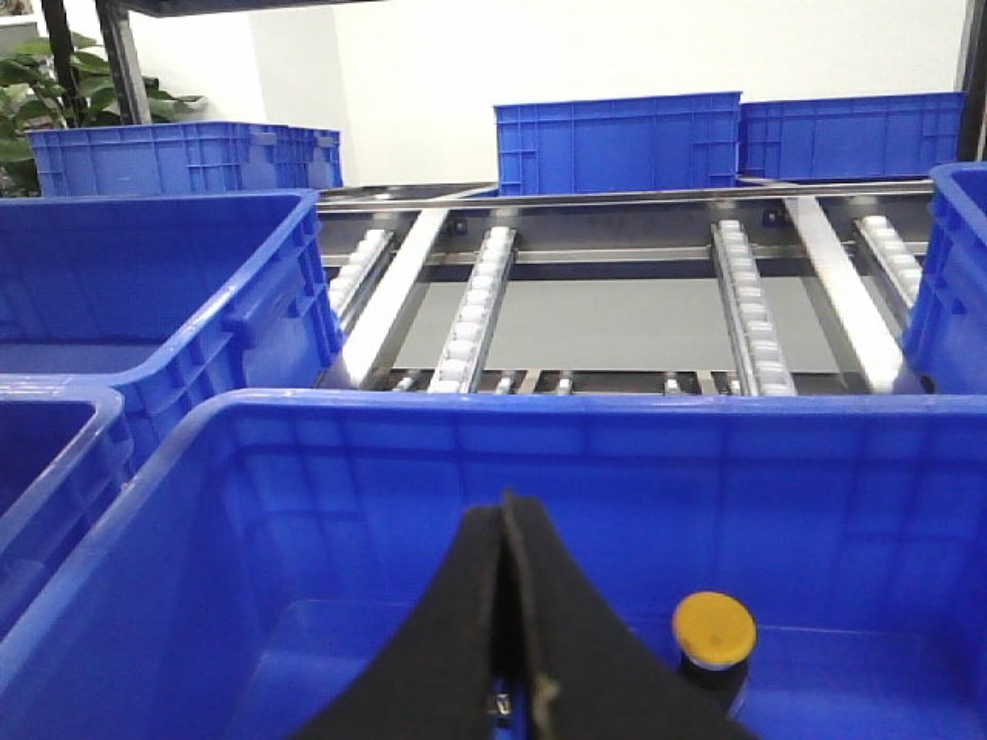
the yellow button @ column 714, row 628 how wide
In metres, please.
0.039 metres.

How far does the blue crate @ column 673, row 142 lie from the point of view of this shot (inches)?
54.3 inches.

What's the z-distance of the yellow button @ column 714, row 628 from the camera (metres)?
0.368 metres.

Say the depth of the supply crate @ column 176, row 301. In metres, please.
0.795 metres.

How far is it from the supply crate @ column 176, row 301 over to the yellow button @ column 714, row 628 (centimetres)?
63.7 centimetres.

